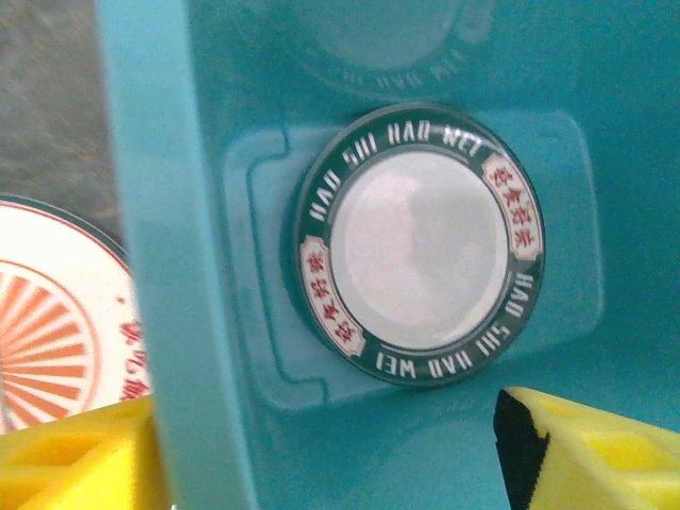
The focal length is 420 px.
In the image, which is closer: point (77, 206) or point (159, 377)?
point (159, 377)

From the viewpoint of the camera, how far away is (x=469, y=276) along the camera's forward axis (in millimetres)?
284

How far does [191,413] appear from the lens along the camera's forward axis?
0.07 m

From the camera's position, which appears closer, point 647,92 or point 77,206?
point 77,206

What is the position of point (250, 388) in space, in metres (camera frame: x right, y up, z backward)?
(-0.050, -0.079, -0.248)

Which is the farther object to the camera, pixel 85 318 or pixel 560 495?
pixel 85 318

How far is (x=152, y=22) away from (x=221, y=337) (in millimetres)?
56

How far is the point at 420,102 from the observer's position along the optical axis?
0.27 metres

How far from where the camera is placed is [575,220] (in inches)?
12.90

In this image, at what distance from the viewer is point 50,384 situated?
8.61 inches

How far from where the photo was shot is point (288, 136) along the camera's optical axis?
25.7cm

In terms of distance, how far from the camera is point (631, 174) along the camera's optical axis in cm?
30.0

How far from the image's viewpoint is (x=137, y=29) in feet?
0.23

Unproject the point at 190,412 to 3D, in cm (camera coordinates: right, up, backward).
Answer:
(-2.5, -2.7, -7.2)

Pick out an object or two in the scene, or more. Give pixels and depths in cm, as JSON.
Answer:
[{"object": "plastic bin", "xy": [181, 266], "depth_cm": 7.2}]

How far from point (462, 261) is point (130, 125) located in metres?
0.25

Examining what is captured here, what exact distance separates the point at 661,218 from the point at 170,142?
13.19 inches

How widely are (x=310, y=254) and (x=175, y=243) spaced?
0.579ft
